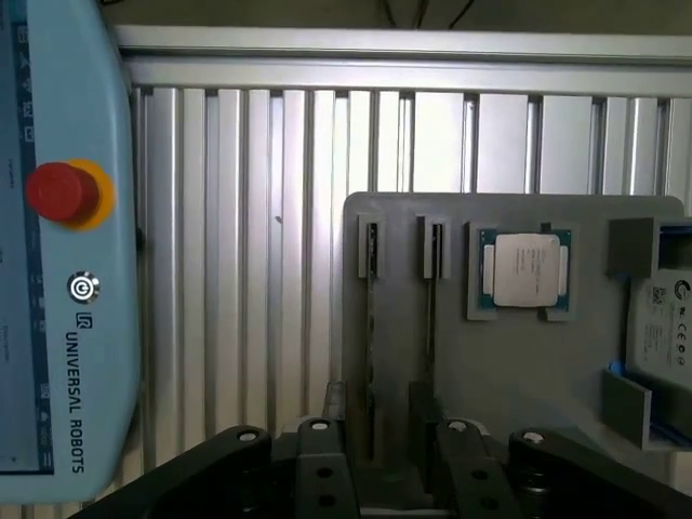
* **the square silver processor chip located at <524, 264> span across:** 4.2 cm
